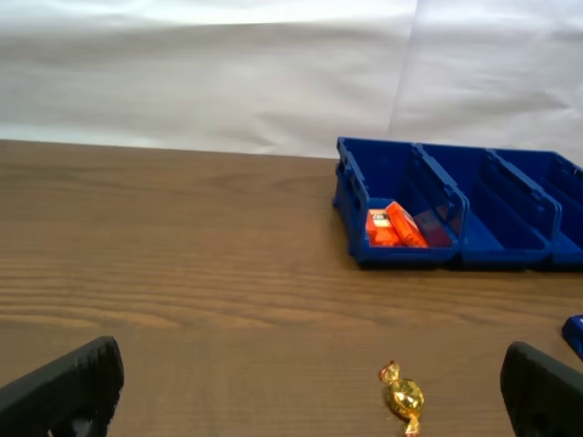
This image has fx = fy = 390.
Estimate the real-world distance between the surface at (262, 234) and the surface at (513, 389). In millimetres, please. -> The estimated distance from the surface at (513, 389) to the surface at (262, 234) is 359 mm.
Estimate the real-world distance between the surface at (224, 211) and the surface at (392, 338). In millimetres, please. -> The estimated distance from the surface at (392, 338) to the surface at (224, 211) is 243 mm.
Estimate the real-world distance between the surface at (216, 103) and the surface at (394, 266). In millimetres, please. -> The estimated distance from the surface at (394, 266) to the surface at (216, 103) is 342 mm.
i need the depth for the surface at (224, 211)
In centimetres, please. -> The surface at (224, 211) sits 46.7 cm from the camera.
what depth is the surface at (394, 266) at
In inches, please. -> The surface at (394, 266) is at a depth of 15.9 in.
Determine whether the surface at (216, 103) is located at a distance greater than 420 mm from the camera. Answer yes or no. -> yes
